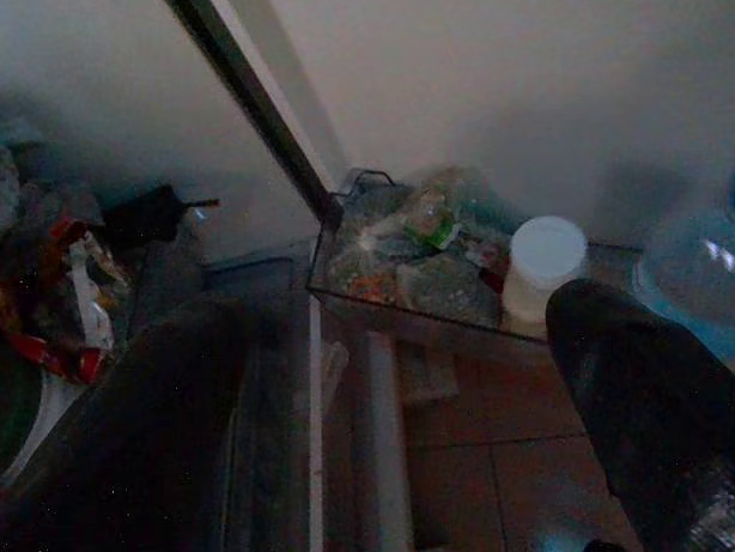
If I'm looking through this camera, how far away is the spot at [357, 126] (cm)?
Answer:
The camera's distance to the spot at [357, 126] comes out to 34.9 cm.
Is the spot at [473, 41] less than 13 cm from the camera?
Answer:
no
Which sits further from the lens, the spot at [662, 465] or the spot at [472, 220]?
Answer:
When the spot at [472, 220] and the spot at [662, 465] are compared by camera distance, the farther is the spot at [472, 220].
Depth reading at the spot at [510, 95] (cm)?
Answer:
From where the picture was taken, the spot at [510, 95] is about 30.9 cm away.
What is the depth value of the spot at [630, 399] (cm)?
Answer:
Relative to the camera, the spot at [630, 399] sits at a depth of 7.2 cm.
What is the depth value of the spot at [169, 428] (cm)?
Answer:
The estimated depth of the spot at [169, 428] from the camera is 6.7 cm.
If you measured straight from the spot at [472, 220] to the spot at [630, 399] with a ruler, what would you get (cm)?
Answer:
From the spot at [472, 220] to the spot at [630, 399] it is 34.5 cm.
